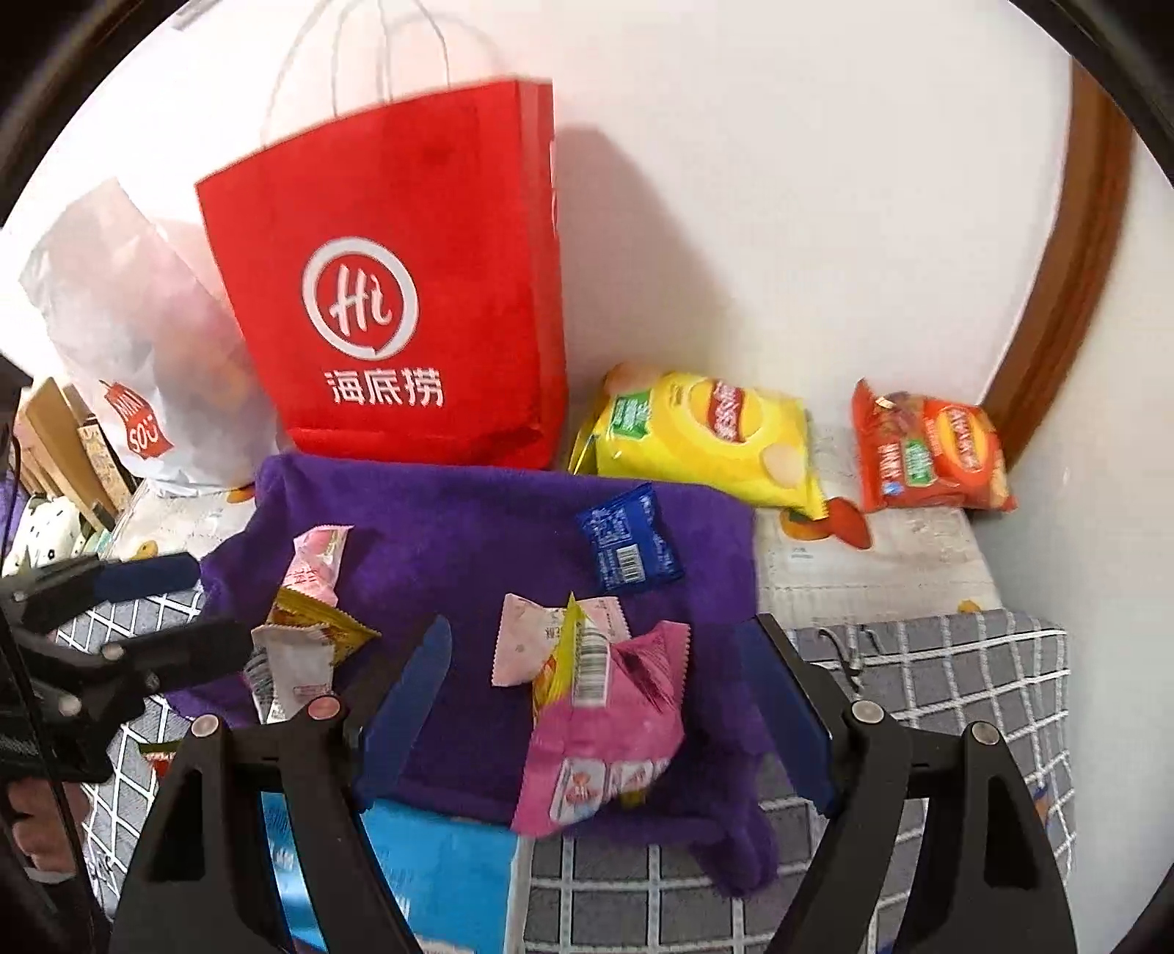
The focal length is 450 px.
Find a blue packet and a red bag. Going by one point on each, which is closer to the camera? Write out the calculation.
Blue packet: pixel (628, 540), depth: about 27.3 cm
Red bag: pixel (412, 294), depth: about 22.4 cm
Comparison: 22.4 < 27.3
Closer: red bag
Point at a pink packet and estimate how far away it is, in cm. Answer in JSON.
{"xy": [610, 742], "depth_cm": 15.9}
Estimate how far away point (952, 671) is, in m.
0.223
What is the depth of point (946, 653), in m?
0.231
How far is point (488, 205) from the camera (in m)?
0.183
